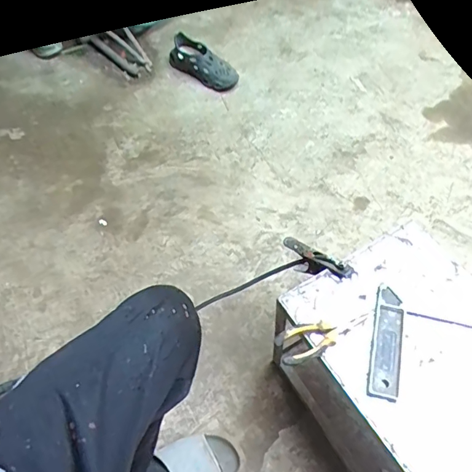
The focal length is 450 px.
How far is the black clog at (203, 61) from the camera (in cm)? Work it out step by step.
Opposite edges: (174, 43), (238, 80)
Real span across the view ~ 26.8 cm
Apparent span = sqrt((238 - 174)**2 + (80 - 43)**2) = 74 px
Depth = focal length * real span / apparent span = 450 * 26.8 / 74 = 163.0 cm
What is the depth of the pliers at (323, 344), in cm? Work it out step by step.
Opposite edges: (282, 362), (368, 313)
Real span across the view ~ 15.3 cm
Apparent span = sqrt((368 - 282)**2 + (362 - 313)**2) = 99 px
Depth = focal length * real span / apparent span = 450 * 15.3 / 99 = 69.5 cm
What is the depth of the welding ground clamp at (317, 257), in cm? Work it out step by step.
Opposite edges: (283, 242), (351, 276)
Real span across the view ~ 13.6 cm
Apparent span = sqrt((351 - 283)**2 + (276 - 242)**2) = 76 px
Depth = focal length * real span / apparent span = 450 * 13.6 / 76 = 80.5 cm
